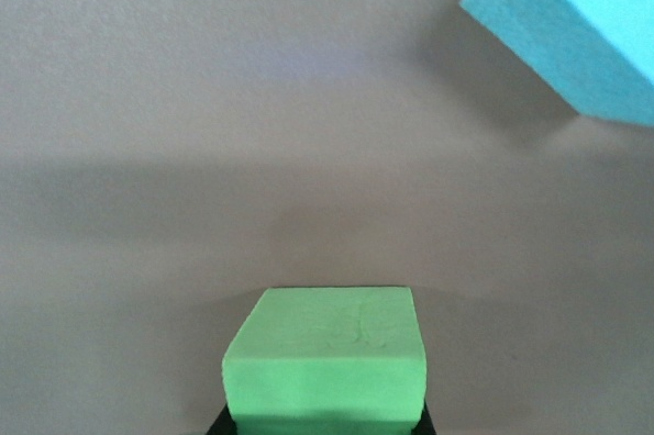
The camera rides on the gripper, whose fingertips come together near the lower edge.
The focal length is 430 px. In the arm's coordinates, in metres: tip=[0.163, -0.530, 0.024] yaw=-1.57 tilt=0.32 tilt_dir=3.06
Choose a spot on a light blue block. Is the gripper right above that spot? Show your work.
Light blue block: at (621, 56)
Going straight down, the gripper lands at: (328, 426)
Error right in the picture ~ 0.071 m
Error up in the picture ~ 0.126 m
Picture right, in the arm's axes = (cos(yaw), sin(yaw)) = (cos(-1.57), sin(-1.57)) = (0.001, -1.000)
Picture up, in the arm's axes = (-sin(yaw), cos(yaw)) = (1.000, 0.001)
Move = error right * picture right + error up * picture up = 0.071 * (0.001, -1.000) + 0.126 * (1.000, 0.001) = (0.126, -0.071) m
Goal = tip + move = (0.163, -0.530) + (0.126, -0.071) = (0.289, -0.601) m
Distance to move = sqrt(0.126**2 + (-0.071)**2) = 0.145 m
Lined up (within 0.02 m)? 0.145 >= 0.02, so no
